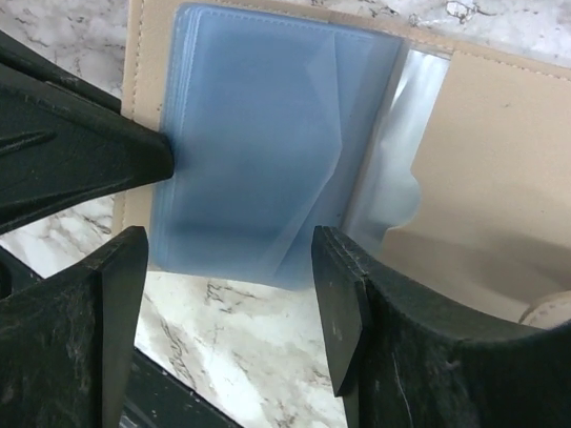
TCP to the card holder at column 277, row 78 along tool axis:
2 centimetres
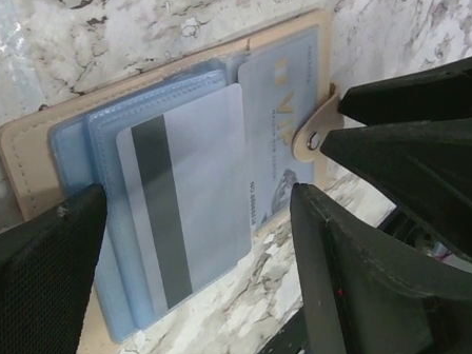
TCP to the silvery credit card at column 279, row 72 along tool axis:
7 centimetres
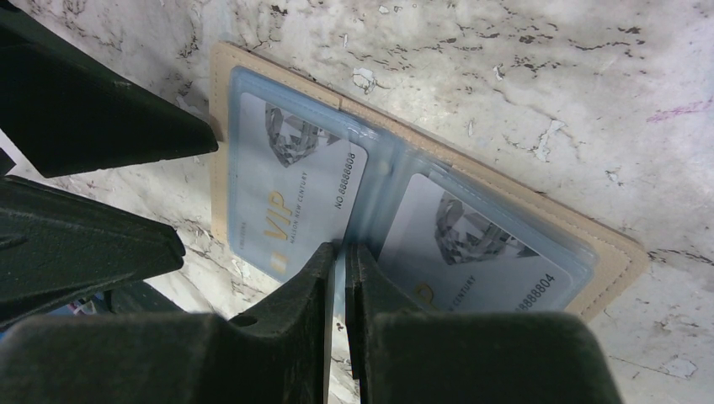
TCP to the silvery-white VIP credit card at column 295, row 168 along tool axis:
2 centimetres
